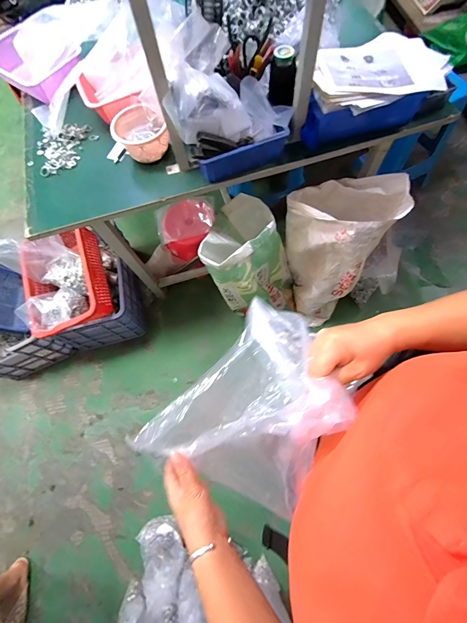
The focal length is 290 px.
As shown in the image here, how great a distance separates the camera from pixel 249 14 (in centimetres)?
89.6

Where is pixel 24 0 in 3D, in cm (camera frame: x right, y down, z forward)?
(-79.5, -118.1, 109.3)

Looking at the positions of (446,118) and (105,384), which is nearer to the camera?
(446,118)

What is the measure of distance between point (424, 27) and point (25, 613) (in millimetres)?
3266

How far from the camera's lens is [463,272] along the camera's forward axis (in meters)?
1.292

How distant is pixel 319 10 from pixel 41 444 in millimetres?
1667

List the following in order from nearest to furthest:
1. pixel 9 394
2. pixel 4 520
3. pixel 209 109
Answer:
pixel 209 109, pixel 4 520, pixel 9 394

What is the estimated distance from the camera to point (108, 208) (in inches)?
31.11

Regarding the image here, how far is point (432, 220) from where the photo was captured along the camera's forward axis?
54.06 inches

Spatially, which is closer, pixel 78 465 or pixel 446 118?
pixel 446 118

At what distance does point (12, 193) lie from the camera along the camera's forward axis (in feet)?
5.625

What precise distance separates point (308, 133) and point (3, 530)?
1.751 metres

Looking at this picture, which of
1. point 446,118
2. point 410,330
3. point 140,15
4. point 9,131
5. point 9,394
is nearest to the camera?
point 410,330

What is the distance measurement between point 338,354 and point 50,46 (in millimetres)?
1261

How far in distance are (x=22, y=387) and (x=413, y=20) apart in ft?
9.141

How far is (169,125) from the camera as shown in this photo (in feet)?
2.160

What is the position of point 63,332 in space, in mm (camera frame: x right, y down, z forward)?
(-671, 85, 1140)

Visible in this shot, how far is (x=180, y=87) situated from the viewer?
61.2 centimetres

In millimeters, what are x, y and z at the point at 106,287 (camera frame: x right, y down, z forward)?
(-519, -96, 1176)

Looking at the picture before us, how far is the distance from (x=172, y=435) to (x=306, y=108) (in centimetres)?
80.6

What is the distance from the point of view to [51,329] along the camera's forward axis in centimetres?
106.3

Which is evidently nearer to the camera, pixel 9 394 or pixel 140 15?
pixel 140 15

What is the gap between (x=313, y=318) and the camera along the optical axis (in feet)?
4.168
